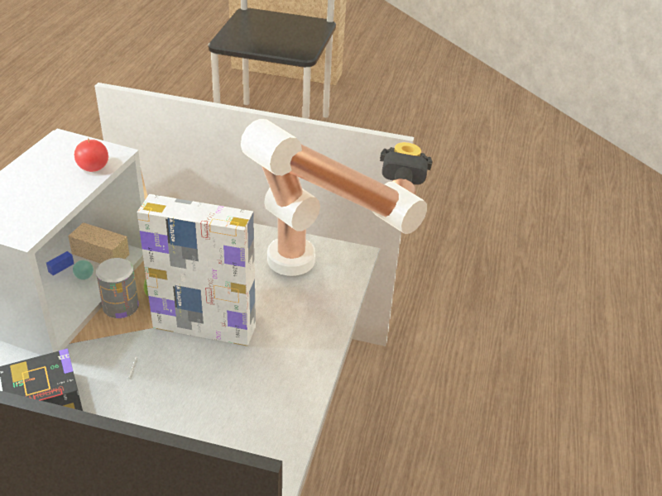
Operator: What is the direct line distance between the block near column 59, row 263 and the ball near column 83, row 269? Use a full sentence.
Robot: Measured in 3D, the distance from the block near column 59, row 263 to the ball near column 83, row 269 is 0.07 m.
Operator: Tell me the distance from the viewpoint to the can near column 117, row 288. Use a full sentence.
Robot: From the viewpoint of this photo, the can near column 117, row 288 is 1.58 m away.
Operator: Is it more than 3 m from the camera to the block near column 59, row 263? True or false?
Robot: False.
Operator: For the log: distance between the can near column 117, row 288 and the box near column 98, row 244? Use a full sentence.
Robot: A string stretched from the can near column 117, row 288 to the box near column 98, row 244 would measure 0.18 m.
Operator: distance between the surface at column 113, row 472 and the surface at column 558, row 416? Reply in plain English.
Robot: Straight-line distance, the surface at column 113, row 472 to the surface at column 558, row 416: 1.54 m.
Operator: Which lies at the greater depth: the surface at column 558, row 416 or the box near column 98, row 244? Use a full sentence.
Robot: Between the surface at column 558, row 416 and the box near column 98, row 244, the one lying at greater depth is the surface at column 558, row 416.
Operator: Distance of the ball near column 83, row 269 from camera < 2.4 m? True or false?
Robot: True.
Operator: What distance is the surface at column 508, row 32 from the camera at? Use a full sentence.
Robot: The depth at the surface at column 508, row 32 is 3.90 m.
